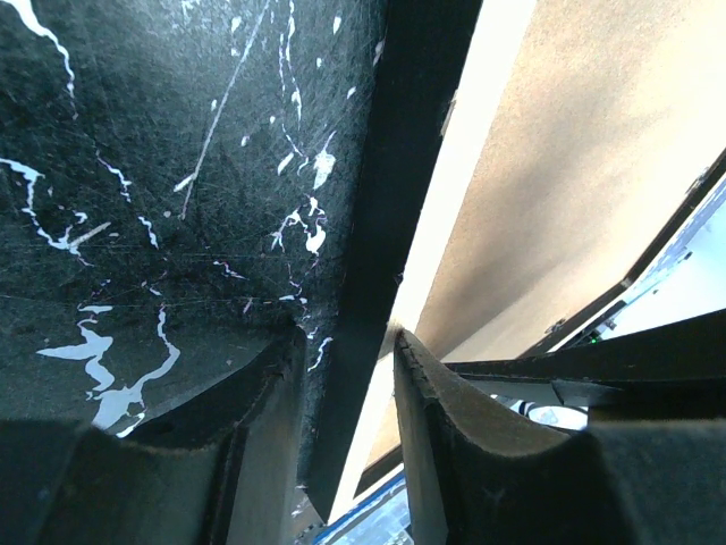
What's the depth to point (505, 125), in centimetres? Depth: 12.9 centimetres.
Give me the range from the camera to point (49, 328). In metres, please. Estimated at 0.089 metres.
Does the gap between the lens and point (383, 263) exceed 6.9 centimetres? yes
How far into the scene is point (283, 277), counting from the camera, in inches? 4.9 inches, roughly.
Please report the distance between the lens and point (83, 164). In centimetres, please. Close to 7.3 centimetres.
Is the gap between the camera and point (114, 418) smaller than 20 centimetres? yes
